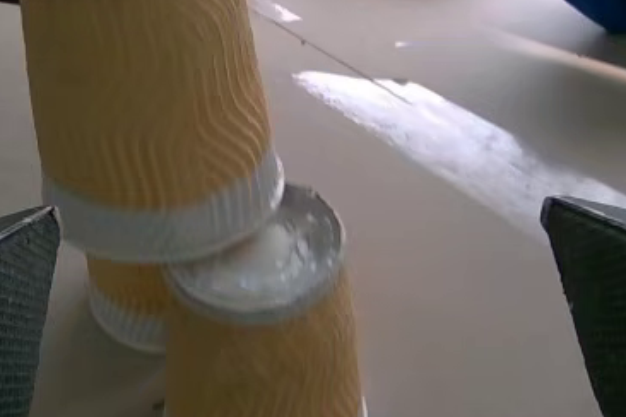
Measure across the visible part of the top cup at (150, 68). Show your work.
True size ≈ 5.6 cm
Opposite edges: (29, 87), (254, 53)
Size in pixels = √((254 - 29)² + (87 - 53)²) = 228 px
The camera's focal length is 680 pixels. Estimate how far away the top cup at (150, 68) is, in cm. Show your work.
Distance = focal length · true size / size in pixels = 680 · 5.6 / 228 = 16.7 cm
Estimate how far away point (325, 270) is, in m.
0.173
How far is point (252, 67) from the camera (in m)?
0.169
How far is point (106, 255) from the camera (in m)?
0.174
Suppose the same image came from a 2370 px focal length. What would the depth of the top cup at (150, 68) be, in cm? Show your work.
Distance = focal length · true size / size in pixels = 2370 · 5.6 / 228 = 58.2 cm
